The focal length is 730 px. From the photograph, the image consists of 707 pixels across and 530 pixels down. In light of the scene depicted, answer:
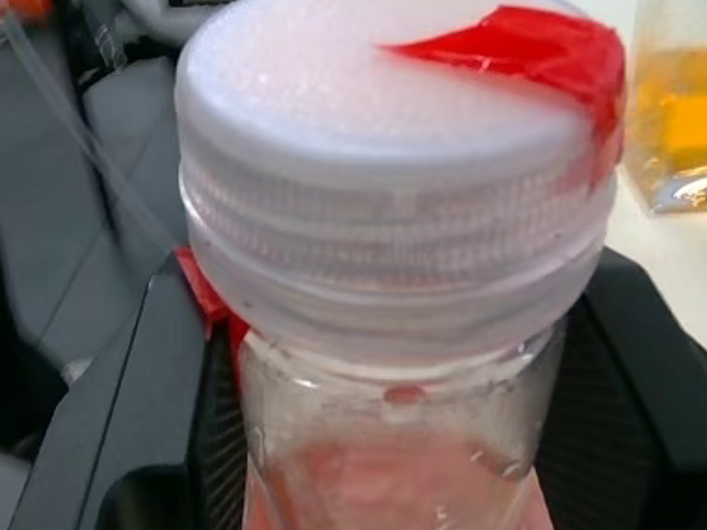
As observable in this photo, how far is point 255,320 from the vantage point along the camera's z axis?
0.211ft

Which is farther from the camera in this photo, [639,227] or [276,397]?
[639,227]

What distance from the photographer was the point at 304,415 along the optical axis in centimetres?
7.2

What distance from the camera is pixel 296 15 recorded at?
67 mm

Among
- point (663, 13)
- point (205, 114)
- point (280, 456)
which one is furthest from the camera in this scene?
point (663, 13)

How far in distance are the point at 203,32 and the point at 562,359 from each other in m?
0.047

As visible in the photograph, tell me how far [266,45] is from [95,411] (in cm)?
3.5

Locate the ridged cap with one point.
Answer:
(406, 166)

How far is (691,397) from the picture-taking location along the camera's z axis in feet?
0.211

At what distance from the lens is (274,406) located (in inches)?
2.87

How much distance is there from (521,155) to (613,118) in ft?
0.037

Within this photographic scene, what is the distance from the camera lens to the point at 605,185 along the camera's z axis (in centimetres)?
6.3

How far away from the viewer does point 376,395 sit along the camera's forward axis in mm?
67

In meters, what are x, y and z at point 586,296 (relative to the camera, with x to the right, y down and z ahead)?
(0.022, 0.003, 0.071)

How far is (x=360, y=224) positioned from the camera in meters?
0.055

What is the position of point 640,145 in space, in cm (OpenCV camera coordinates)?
(14.2, -5.9, 36.4)

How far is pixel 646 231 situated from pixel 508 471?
0.315 m
